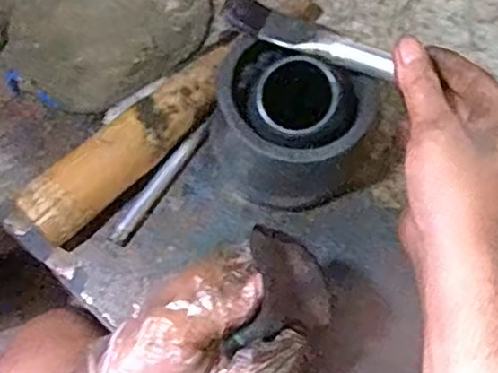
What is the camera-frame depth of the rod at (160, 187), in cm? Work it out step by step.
Opposite edges: (208, 119), (114, 243)
Real span across the view ≈ 12.2 cm
Apparent span = sqrt((208 - 114)^2 + (243 - 119)^2) = 156 px
Focal length ≈ 640 px
Distance = focal length * real span / apparent span = 640 * 12.2 / 156 = 50.1 cm
